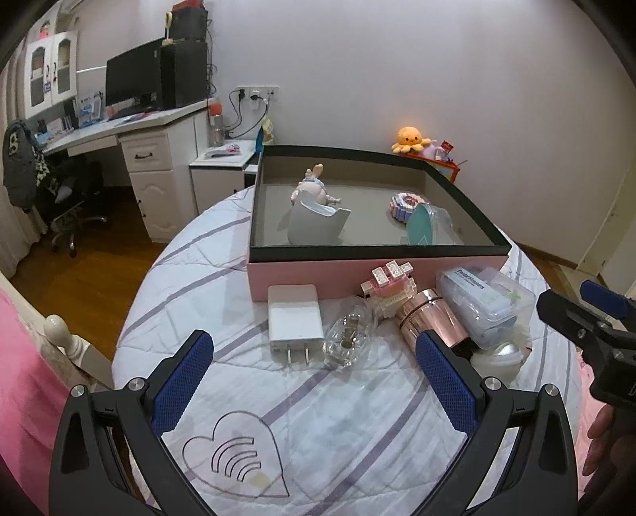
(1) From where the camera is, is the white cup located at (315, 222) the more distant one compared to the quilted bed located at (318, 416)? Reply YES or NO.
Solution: YES.
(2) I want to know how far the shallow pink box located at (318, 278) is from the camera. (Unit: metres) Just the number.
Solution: 0.193
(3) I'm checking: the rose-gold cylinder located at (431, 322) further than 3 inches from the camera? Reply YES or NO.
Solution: YES.
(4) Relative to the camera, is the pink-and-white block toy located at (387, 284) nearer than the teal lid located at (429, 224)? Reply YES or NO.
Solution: YES.
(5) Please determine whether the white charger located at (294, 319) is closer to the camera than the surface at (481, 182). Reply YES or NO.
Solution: YES.
